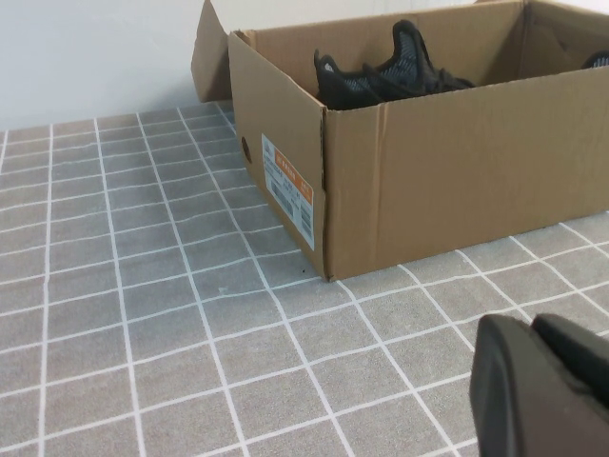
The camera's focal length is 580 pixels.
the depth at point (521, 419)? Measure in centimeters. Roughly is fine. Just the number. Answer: 8
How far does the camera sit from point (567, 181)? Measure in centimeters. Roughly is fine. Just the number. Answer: 44
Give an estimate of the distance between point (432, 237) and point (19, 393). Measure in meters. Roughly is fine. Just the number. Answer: 0.29
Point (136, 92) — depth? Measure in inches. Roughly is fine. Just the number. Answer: 27
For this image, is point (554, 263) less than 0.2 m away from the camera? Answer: no
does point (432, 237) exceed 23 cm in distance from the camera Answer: yes
